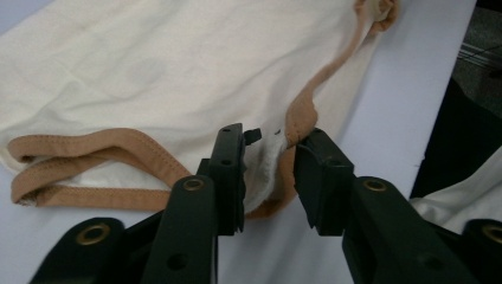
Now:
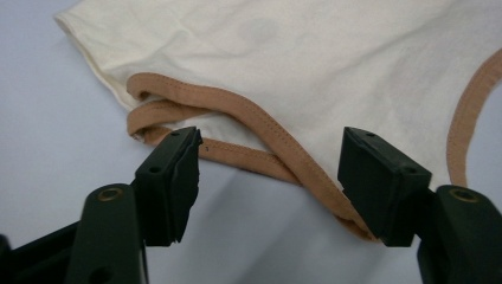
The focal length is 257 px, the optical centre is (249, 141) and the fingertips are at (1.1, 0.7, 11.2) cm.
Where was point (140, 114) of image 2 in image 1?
[24, 178]
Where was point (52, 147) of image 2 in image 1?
out of view
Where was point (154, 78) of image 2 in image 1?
[35, 140]
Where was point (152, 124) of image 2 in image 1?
[40, 186]
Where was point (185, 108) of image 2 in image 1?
[80, 161]
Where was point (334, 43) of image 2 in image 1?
[220, 72]
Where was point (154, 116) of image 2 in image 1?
[41, 177]
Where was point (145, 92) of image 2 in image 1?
[26, 156]
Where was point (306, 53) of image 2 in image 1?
[194, 86]
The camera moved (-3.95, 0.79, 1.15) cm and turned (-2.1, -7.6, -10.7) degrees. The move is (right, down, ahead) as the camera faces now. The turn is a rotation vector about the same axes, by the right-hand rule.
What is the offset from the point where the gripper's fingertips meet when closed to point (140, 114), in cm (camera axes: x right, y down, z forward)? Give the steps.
In image 1: (24, 178)
Lens distortion: small
Without the rotation = (24, 178) rotated by (2.1, 7.6, 10.7) degrees = (77, 130)
Parallax in x = 77 - 140 = -63 px
Pixels from centre = 77 - 249 = -172 px
Depth = (focal length * move right - pixels from centre * move ahead) / parallax = (257 * (-3.95) - (-172) * 1.15) / (-63) = (-1015.15 - (-197.8)) / (-63) = -817.35 / (-63) = 13.0 cm
Right of the camera = (x - centre x) * depth / focal length = (140 - 249) * 13.0 / 257 = -5.5 cm
Down from the camera = (y - centre y) * depth / focal length = (114 - 141) * 13.0 / 257 = -1.4 cm
From the fingertips = (right, down, depth) - fingertips = (-5.5, -1.4, 13.0) - (1.1, 0.7, 11.2) = (-6.6, -2.1, 1.8) cm
Is that point where the fingertips would close? no
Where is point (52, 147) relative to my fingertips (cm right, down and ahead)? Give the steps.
In image 1: out of view, so can't triangulate
Depth ≈ 13.4 cm
Right of the camera = (x - centre x) * depth / focal length = (52 - 249) * 13.4 / 257 = -10.3 cm
Down from the camera = (y - centre y) * depth / focal length = (147 - 141) * 13.4 / 257 = 0.3 cm
From the fingertips = (right, down, depth) - fingertips = (-10.3, 0.3, 13.4) - (1.1, 0.7, 11.2) = (-11.4, -0.4, 2.2) cm
Is that point where the fingertips would close? no
